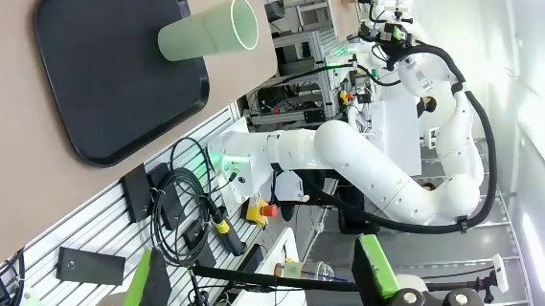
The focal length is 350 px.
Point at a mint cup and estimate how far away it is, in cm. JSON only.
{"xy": [224, 28], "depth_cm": 50.4}
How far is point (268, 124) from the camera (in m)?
2.73
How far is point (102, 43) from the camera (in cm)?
47.2
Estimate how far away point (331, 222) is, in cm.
421.6
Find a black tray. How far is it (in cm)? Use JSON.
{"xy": [120, 95], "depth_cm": 50.4}
